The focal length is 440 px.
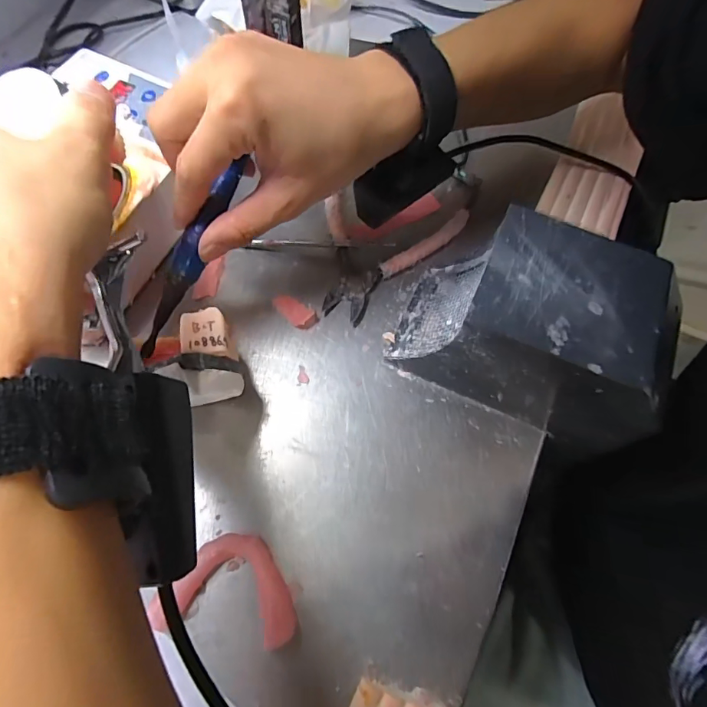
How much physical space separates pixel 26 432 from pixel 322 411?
0.650ft

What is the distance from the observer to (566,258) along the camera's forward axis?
0.233m

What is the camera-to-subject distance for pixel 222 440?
27.2 centimetres

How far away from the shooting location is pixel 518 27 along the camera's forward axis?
0.854 feet

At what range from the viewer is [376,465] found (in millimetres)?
269

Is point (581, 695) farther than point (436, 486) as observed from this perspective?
Yes

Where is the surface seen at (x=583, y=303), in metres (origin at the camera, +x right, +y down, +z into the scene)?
(0.115, -0.025, 0.222)

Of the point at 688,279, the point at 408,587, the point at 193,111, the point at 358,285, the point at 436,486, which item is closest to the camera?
the point at 193,111

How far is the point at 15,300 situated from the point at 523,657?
47.6 cm

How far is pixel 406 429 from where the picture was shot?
0.279m

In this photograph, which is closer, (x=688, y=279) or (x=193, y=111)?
(x=193, y=111)

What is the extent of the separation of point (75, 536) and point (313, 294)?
243 millimetres

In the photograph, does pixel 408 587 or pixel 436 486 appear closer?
pixel 408 587

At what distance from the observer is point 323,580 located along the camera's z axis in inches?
9.42

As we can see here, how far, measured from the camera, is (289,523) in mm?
252

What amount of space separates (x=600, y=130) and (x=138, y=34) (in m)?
0.461

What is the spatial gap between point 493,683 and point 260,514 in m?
0.289

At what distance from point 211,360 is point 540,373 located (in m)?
0.170

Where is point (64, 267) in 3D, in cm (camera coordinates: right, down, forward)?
(-7.7, -2.3, 11.8)

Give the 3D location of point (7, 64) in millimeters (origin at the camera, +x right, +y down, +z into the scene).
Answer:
(-345, -289, 443)

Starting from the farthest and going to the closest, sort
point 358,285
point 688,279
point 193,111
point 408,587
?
point 688,279
point 358,285
point 408,587
point 193,111

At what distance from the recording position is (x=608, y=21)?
0.276 metres

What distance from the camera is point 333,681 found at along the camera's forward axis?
0.735ft
